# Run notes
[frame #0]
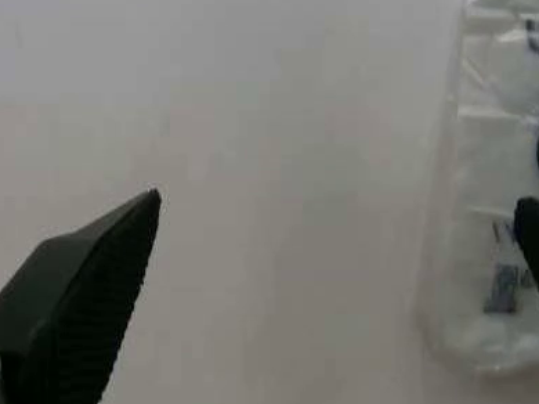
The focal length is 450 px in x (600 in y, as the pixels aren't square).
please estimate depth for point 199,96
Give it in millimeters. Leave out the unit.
487
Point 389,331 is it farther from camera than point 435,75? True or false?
True.
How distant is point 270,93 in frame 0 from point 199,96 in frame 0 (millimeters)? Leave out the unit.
75
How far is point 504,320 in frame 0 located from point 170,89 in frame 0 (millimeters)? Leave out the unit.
405
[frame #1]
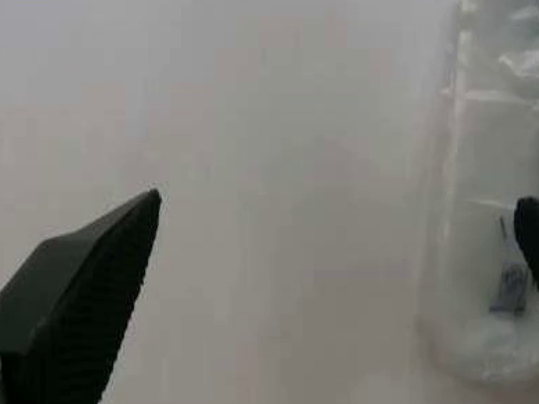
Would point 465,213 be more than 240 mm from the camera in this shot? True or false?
True.
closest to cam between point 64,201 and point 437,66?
point 437,66
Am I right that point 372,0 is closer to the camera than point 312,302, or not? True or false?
True.
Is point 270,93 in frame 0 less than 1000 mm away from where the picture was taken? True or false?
True.
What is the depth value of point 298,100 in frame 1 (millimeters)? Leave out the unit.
452
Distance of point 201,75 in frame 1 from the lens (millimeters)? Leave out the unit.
457
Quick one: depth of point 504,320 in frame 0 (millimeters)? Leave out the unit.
470
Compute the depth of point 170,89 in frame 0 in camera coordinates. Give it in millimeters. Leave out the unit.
489
